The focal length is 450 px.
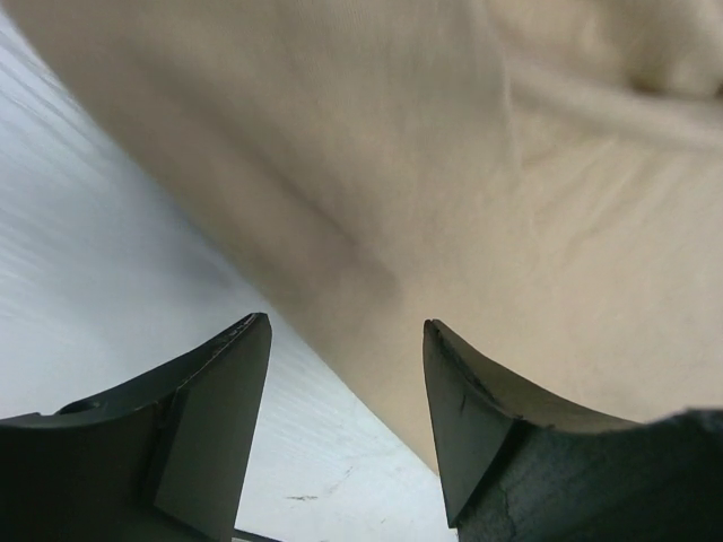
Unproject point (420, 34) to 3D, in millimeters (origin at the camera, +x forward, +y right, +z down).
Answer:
(126, 18, -69)

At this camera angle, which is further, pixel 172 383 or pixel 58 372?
pixel 58 372

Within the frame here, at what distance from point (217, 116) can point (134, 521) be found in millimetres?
98

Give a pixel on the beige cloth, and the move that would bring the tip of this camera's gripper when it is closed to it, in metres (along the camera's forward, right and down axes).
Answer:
(475, 191), offset (0.013, 0.047, -0.048)

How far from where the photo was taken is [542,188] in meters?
0.17

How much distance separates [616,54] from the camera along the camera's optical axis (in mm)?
148

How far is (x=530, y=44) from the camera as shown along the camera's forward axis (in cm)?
13.7

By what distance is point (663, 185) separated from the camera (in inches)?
7.50

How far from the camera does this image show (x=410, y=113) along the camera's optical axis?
0.453 ft

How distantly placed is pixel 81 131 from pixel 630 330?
26.8 cm

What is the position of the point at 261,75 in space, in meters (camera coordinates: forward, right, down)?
(0.120, -0.026, -0.054)

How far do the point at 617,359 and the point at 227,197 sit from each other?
24.0 centimetres

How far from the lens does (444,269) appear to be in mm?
178

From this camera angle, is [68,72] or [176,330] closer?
[68,72]

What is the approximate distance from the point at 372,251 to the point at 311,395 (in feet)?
0.25

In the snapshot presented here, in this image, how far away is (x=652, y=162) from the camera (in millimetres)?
181

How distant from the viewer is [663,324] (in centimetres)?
25.3

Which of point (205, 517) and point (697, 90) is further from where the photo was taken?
point (697, 90)
